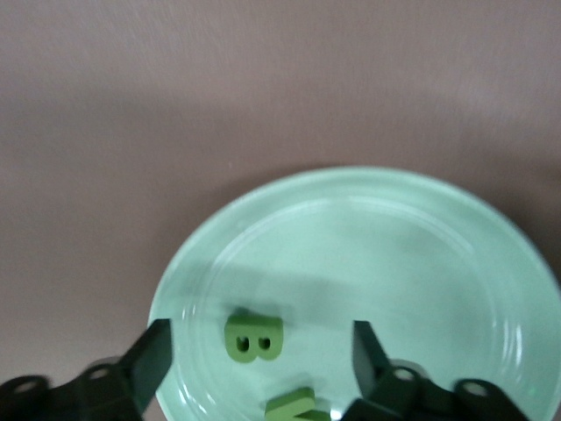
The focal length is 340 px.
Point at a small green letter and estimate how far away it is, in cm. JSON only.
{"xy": [254, 337], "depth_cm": 17.9}
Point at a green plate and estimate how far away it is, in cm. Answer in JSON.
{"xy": [324, 249], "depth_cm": 17.1}
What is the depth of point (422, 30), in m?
0.145
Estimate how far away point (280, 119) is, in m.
0.160
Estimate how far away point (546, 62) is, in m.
0.145
